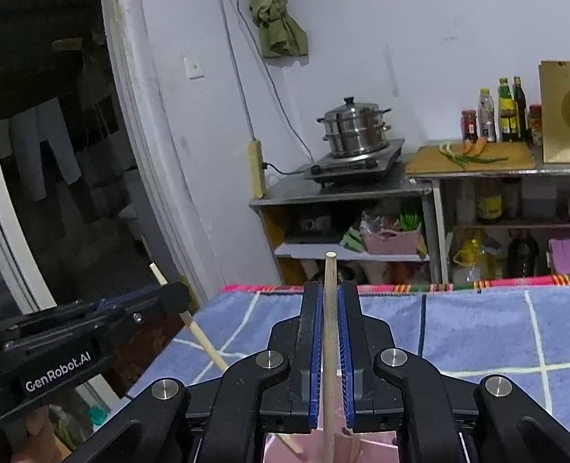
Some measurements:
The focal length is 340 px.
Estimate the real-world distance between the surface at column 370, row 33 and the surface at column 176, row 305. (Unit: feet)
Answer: About 5.0 feet.
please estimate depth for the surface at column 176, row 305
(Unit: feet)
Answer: About 0.6 feet.
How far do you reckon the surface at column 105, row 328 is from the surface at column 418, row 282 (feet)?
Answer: About 4.6 feet.
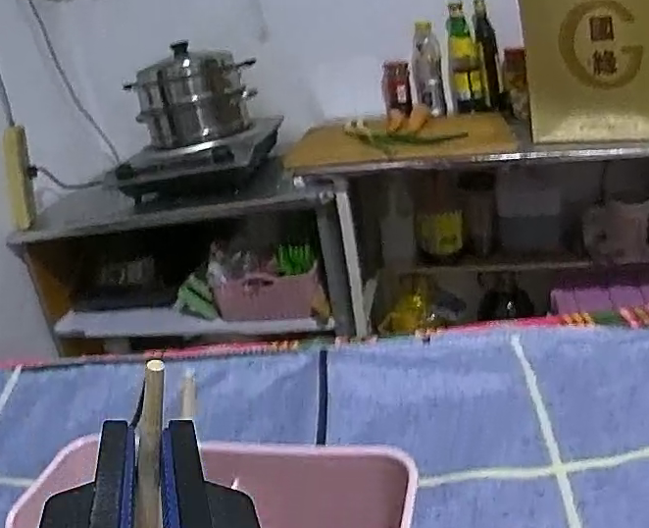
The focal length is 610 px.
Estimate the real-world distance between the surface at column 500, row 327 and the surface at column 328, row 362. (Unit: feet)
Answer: About 0.5 feet.
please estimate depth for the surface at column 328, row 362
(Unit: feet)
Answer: About 1.7 feet.
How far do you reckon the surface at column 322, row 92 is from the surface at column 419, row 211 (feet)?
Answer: About 1.3 feet.
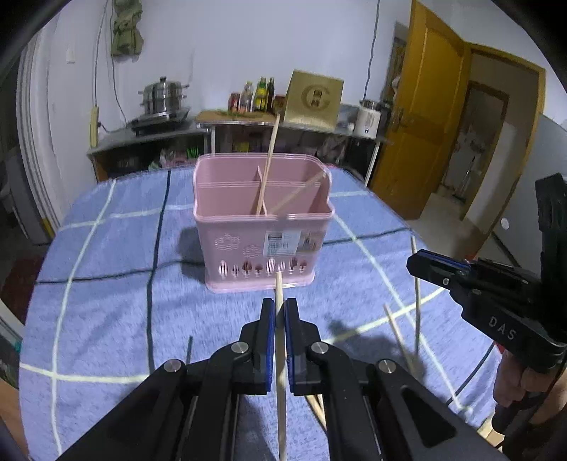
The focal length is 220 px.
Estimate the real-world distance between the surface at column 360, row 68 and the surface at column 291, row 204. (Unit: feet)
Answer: About 5.6 feet.
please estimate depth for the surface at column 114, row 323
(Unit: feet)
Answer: About 0.6 feet.
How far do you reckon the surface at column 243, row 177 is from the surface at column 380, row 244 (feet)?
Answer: About 0.9 feet.
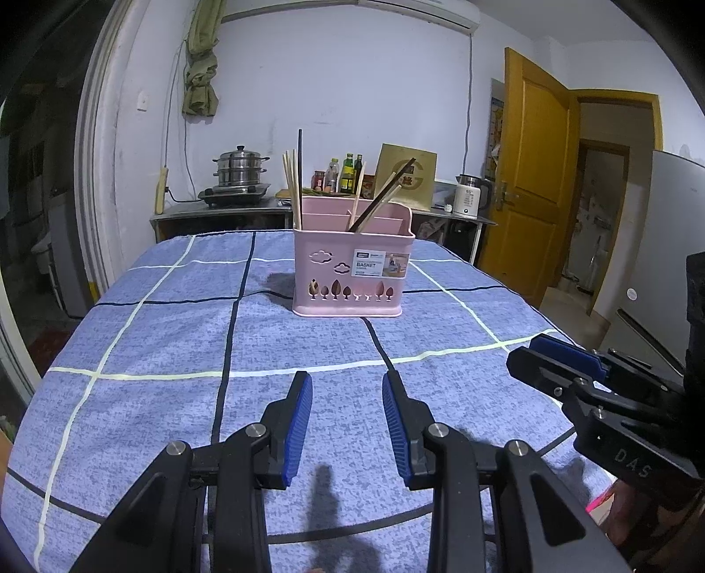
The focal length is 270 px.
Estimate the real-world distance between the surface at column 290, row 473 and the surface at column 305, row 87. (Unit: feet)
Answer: About 6.1 feet.
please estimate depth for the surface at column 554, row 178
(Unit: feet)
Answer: About 4.3 feet.
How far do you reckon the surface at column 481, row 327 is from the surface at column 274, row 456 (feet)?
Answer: About 1.2 feet.
